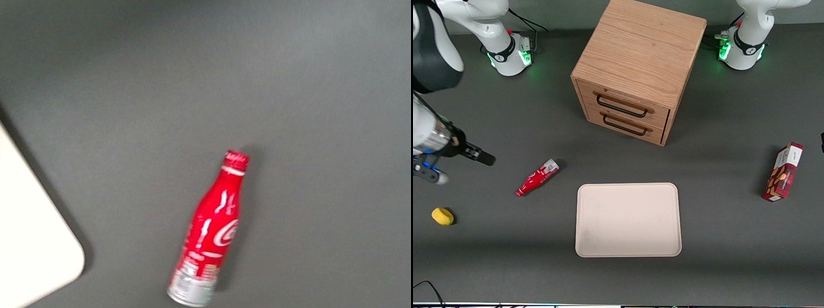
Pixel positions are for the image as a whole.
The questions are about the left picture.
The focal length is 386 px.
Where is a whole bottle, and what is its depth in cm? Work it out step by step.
Position in the image: (210, 230)
Opposite edges: (186, 306), (239, 152)
Span in the image = sqrt((239 - 186)^2 + (306 - 152)^2) = 163 px
Actual span: about 18.5 cm
Depth = focal length * actual span / span in the image = 386 * 18.5 / 163 = 43.8 cm
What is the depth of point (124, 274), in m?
0.491
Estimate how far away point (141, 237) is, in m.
0.481
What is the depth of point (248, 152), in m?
0.460
